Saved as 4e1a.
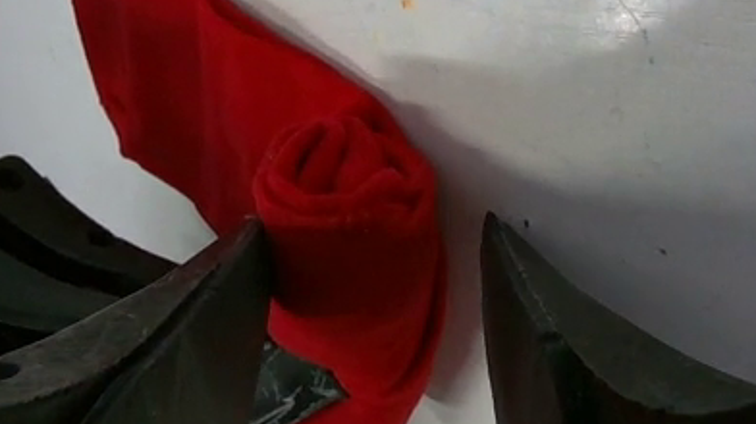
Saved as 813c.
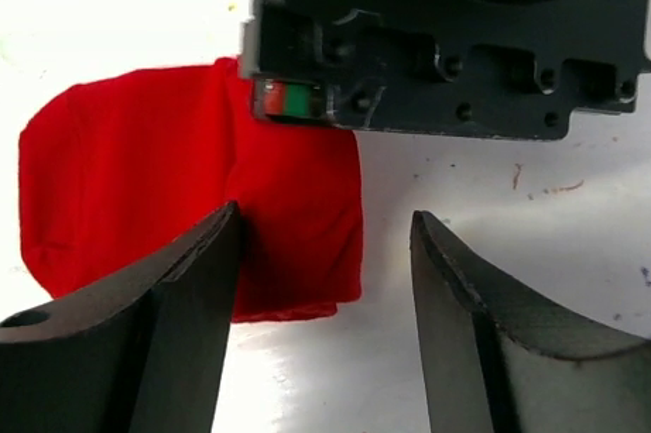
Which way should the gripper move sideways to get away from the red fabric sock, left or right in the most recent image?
Right
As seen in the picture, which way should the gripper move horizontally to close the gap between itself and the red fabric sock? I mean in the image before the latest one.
Left
